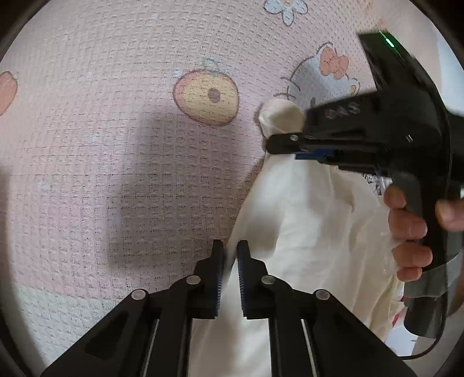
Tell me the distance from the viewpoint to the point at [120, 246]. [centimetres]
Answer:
about 9.7 centimetres
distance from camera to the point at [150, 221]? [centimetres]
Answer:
about 10.7 centimetres
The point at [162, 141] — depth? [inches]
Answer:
about 4.5 inches
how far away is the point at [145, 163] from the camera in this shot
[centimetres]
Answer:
about 10.8 centimetres
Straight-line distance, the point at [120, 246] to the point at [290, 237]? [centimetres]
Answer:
about 13.7 centimetres
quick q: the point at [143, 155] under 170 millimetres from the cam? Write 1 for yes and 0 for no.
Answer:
1
